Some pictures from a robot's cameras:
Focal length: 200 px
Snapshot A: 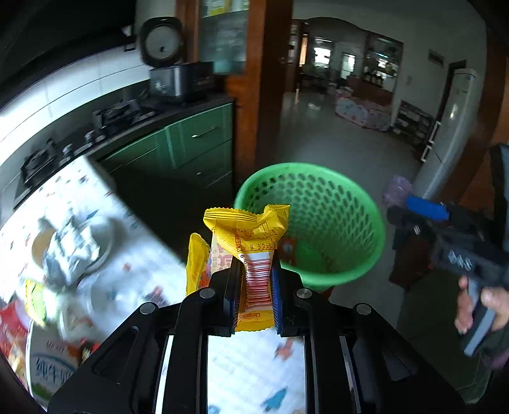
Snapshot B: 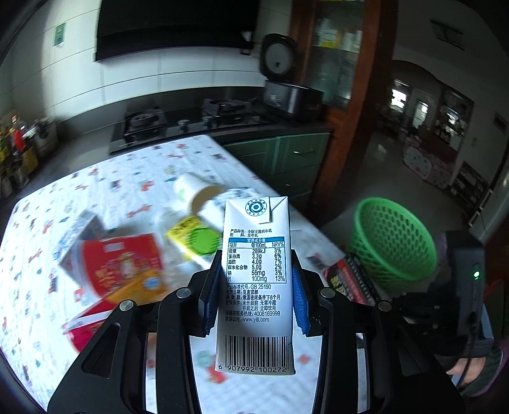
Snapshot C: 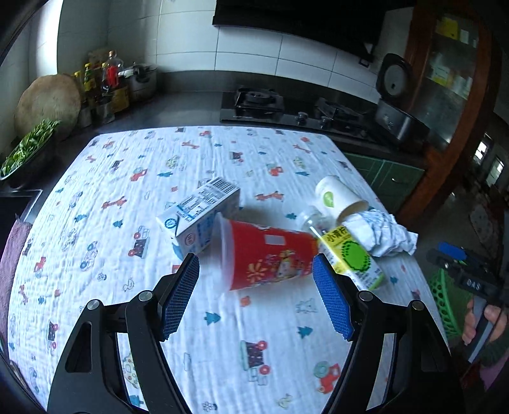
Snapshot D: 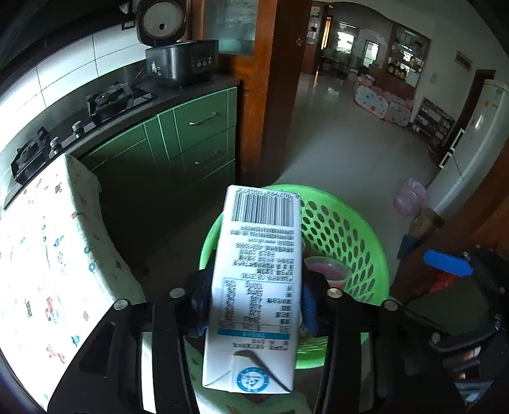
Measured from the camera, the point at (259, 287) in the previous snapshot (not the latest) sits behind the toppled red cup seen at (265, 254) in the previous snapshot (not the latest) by 4.2 centimeters.
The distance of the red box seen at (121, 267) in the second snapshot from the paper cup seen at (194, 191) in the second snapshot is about 16.1 centimeters.
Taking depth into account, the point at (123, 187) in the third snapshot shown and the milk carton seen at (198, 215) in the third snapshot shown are 22.1 centimeters apart.
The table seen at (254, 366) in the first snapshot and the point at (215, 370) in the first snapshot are 3.8 centimeters apart.
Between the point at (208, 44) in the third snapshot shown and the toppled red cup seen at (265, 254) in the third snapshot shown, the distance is 104.9 centimeters.
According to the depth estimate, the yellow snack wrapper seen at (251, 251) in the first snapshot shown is 10.6 centimeters from the camera.
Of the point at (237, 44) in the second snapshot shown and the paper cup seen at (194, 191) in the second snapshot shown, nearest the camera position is the paper cup seen at (194, 191) in the second snapshot shown.
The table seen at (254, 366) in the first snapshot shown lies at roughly 14.1 centimeters from the camera.
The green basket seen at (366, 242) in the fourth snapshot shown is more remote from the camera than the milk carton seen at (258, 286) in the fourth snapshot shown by 20.0 centimeters.
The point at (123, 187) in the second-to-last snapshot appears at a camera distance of 31.4 centimeters.
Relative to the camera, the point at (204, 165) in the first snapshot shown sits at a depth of 97.5 centimeters.
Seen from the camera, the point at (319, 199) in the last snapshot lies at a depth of 32.1 centimeters.
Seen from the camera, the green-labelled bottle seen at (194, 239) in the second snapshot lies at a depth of 24.7 centimeters.
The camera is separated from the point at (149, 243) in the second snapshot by 21.4 centimeters.
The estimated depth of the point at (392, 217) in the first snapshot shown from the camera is 15.6 centimeters.
